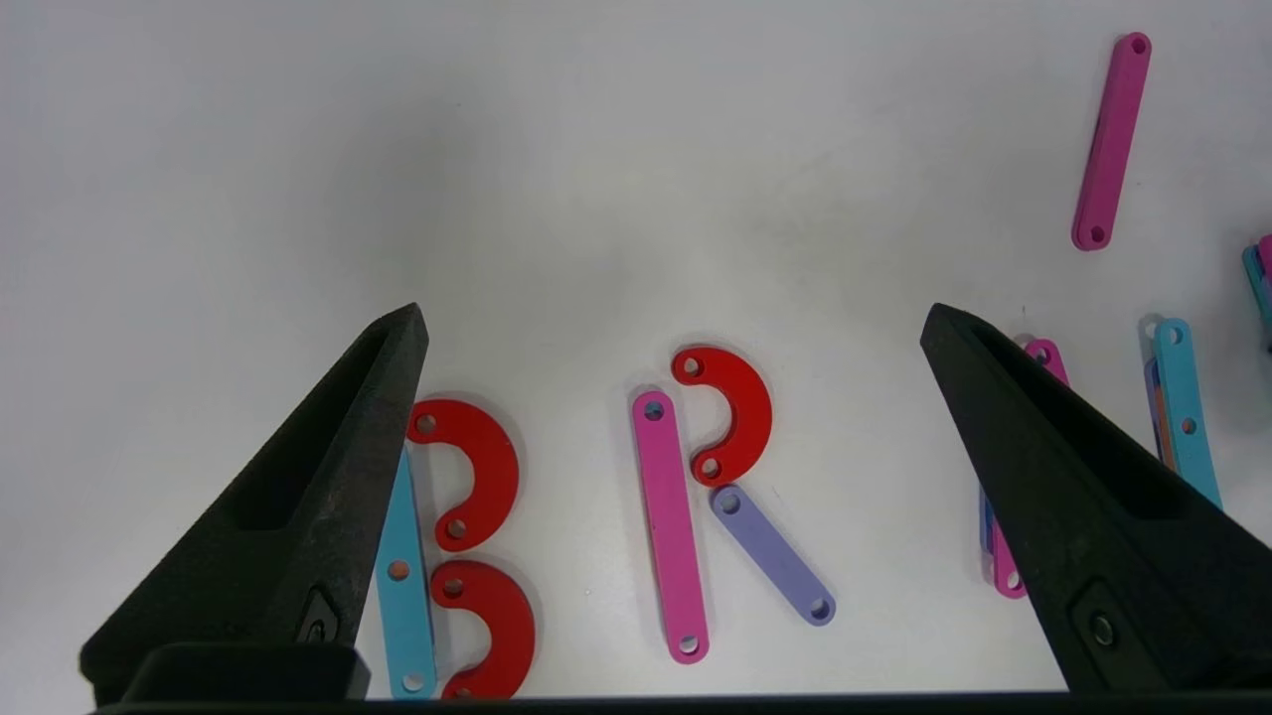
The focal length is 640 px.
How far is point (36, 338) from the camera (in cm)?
28.2
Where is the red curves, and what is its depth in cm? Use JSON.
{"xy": [483, 471], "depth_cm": 29.6}
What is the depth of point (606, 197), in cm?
31.8
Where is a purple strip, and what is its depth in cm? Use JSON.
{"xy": [775, 554], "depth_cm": 31.7}
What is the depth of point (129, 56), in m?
0.294
